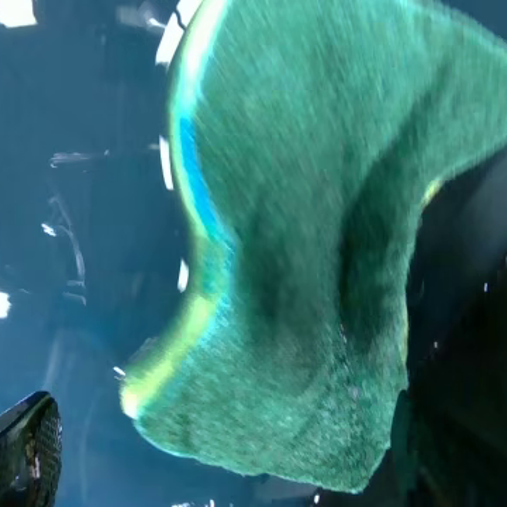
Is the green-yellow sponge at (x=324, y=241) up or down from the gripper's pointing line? up
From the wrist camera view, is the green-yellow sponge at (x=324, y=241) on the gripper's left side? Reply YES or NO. NO
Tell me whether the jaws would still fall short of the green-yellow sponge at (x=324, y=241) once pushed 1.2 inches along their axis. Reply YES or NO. NO
